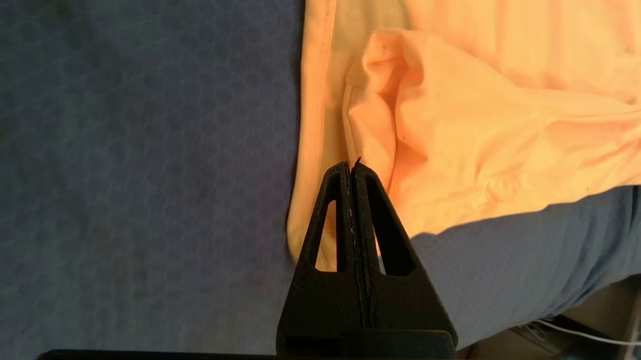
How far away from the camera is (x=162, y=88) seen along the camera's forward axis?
0.391 feet

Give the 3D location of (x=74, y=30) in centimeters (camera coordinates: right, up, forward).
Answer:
(-7.7, 4.8, 10.2)

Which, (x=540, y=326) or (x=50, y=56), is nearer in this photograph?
(x=50, y=56)

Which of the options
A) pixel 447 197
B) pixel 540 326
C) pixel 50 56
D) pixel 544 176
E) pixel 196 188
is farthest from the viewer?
pixel 540 326

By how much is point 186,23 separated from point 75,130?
0.174 ft

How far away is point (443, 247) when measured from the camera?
0.245 meters

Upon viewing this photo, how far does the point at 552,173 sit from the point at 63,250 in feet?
1.087

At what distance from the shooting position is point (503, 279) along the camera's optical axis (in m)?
0.324

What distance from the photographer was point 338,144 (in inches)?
6.44

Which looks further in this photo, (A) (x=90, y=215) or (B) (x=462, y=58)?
(B) (x=462, y=58)

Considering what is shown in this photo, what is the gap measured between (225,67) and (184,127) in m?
0.029

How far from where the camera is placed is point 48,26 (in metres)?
0.099

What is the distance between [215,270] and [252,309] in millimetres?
32

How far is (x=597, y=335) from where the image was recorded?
1.124 m

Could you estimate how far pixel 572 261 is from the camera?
0.409 meters

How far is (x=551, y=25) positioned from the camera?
238 mm

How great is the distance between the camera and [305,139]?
154 mm

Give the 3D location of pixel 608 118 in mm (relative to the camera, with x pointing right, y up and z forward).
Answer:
(267, 61, 300)

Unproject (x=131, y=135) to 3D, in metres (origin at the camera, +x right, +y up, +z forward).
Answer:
(-0.067, 0.018, 0.117)

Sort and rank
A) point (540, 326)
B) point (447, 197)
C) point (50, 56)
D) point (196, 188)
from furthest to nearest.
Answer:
point (540, 326), point (447, 197), point (196, 188), point (50, 56)

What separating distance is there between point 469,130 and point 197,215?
6.12 inches

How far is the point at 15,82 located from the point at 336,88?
116 mm

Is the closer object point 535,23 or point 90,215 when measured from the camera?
point 90,215
